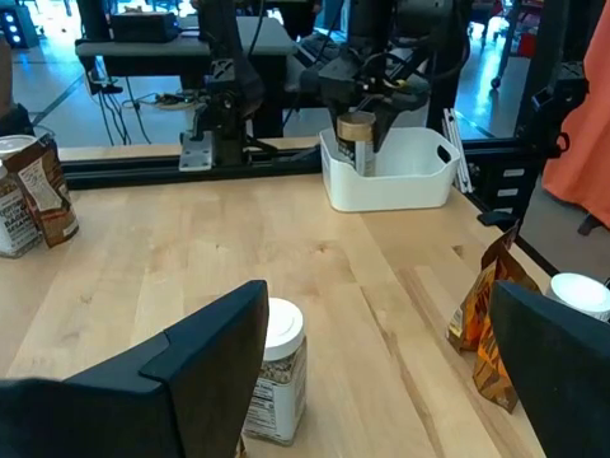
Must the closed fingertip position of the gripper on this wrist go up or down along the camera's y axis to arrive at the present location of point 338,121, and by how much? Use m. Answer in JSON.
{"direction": "up", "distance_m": 0.175}

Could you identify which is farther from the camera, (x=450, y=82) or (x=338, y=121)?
(x=450, y=82)

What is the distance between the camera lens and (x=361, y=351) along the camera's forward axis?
379mm

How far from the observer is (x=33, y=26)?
14.582ft

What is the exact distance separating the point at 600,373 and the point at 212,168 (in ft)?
2.154

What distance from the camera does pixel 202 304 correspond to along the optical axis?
435mm

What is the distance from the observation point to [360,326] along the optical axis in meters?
0.406

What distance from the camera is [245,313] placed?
0.088m

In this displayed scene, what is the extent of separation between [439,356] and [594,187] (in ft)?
7.106

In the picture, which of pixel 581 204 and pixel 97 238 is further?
pixel 581 204

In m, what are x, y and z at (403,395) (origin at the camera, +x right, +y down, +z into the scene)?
(0.083, 0.139, 0.338)

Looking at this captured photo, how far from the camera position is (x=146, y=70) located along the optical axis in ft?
3.057

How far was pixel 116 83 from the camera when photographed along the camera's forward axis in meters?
0.969

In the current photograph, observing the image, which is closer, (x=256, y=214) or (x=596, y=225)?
(x=256, y=214)

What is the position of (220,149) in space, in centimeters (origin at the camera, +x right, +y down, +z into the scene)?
(-13.4, -12.8, 67.9)

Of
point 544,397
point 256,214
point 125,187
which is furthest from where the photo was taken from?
point 125,187

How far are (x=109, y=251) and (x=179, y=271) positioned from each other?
99mm

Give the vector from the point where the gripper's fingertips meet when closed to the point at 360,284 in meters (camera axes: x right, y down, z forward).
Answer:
(0.043, 0.042, 0.352)

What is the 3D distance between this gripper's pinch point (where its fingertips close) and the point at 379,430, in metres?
0.248

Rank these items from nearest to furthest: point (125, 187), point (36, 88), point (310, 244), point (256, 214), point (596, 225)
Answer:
1. point (310, 244)
2. point (256, 214)
3. point (125, 187)
4. point (596, 225)
5. point (36, 88)

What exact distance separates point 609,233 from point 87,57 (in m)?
2.320

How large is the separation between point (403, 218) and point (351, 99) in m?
0.180

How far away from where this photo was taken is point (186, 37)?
3.141 feet

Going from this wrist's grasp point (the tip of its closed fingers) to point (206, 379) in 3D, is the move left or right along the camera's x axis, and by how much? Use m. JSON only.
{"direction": "left", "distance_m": 0.036}

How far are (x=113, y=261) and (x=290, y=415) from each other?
31.3 centimetres

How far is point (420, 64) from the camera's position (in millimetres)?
570

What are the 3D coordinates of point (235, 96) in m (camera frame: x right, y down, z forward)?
(-0.100, -0.195, 0.617)
